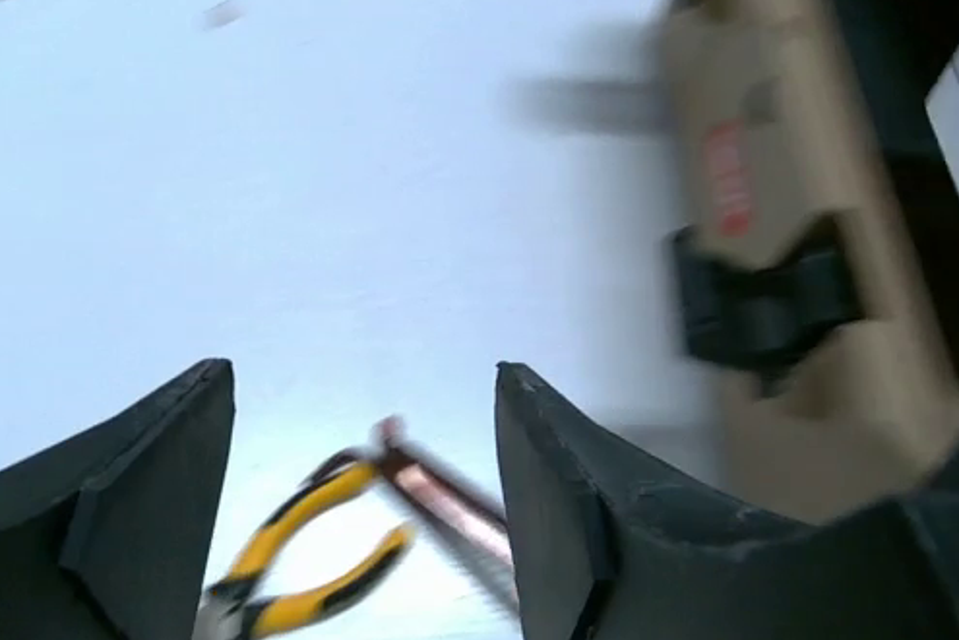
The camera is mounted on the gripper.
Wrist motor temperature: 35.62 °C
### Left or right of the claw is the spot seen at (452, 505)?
right

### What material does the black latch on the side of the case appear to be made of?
Black plastic

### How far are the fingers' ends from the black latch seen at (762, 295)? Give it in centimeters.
22.4

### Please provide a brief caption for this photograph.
Gripper above hand tools beside a case

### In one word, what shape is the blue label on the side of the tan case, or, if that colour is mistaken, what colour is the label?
Red

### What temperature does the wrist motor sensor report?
The wrist motor sensor reports a temperature of 35.62 °C.

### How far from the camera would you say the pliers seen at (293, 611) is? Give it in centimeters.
35.5

